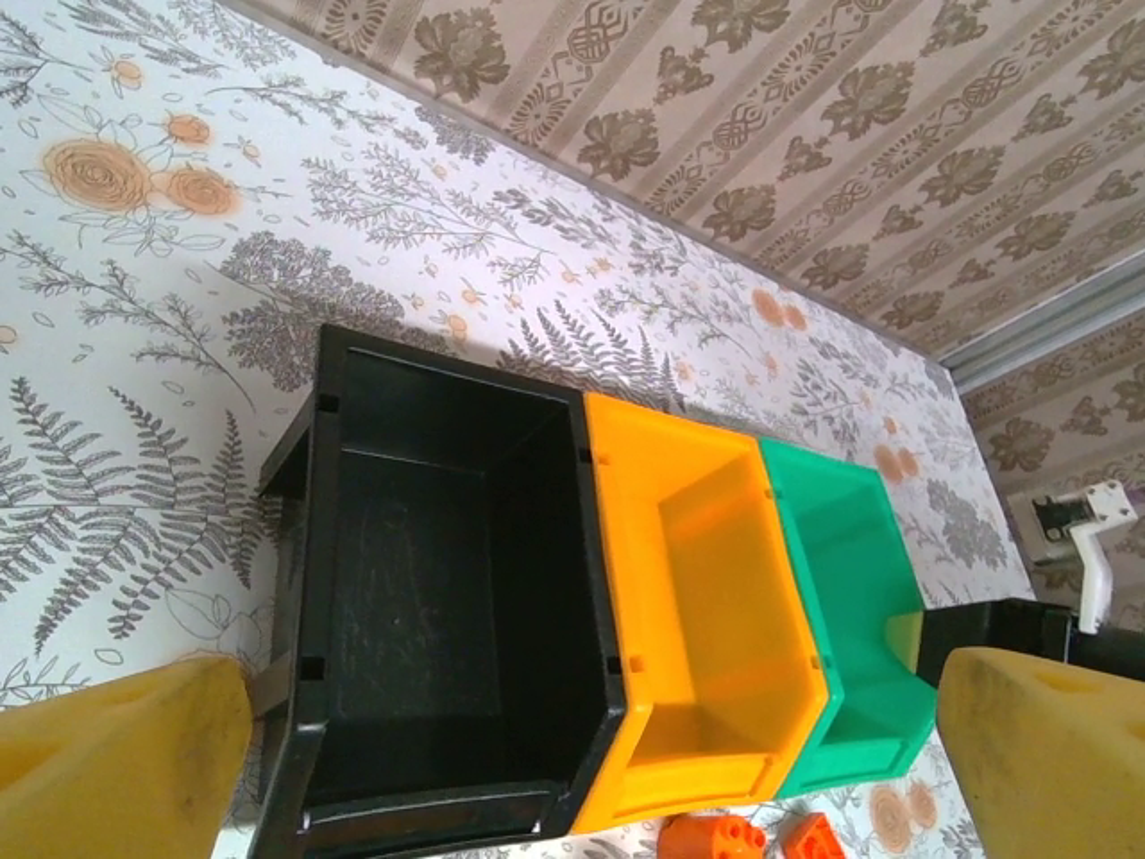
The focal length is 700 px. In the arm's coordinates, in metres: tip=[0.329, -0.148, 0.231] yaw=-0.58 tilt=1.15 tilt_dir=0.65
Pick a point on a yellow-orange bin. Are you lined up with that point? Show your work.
Yellow-orange bin: at (725, 688)
Going straight down, the gripper lands at: (277, 793)
Error right in the image ≈ 0.225 m
Error up in the image ≈ 0.066 m
Image right, in the arm's axes = (cos(yaw), sin(yaw)) = (cos(-0.58), sin(-0.58)) = (0.836, -0.548)
Image up, in the arm's axes = (-sin(yaw), cos(yaw)) = (0.548, 0.836)
Move = error right × image right + error up × image up = 0.225 × (0.836, -0.548) + 0.066 × (0.548, 0.836) = (0.224, -0.068) m
New position = tip + move = (0.329, -0.148) + (0.224, -0.068) = (0.553, -0.216) m
Length of the move = √(0.224² + (-0.068)²) = 0.234 m
Lined up (within 0.02 m)? 0.234 ≥ 0.02, so no
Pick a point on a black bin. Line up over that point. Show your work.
Black bin: at (448, 714)
Going straight down, the gripper lands at: (277, 793)
Error right in the image ≈ 0.079 m
Error up in the image ≈ 0.040 m
Image right, in the arm's axes = (cos(yaw), sin(yaw)) = (cos(-0.58), sin(-0.58)) = (0.836, -0.548)
Image up, in the arm's axes = (-sin(yaw), cos(yaw)) = (0.548, 0.836)
Move = error right × image right + error up × image up = 0.079 × (0.836, -0.548) + 0.040 × (0.548, 0.836) = (0.088, -0.010) m
New position = tip + move = (0.329, -0.148) + (0.088, -0.010) = (0.417, -0.158) m
Length of the move = √(0.088² + (-0.010)²) = 0.089 m
Already lined up (within 0.02 m)? 0.089 ≥ 0.02, so no
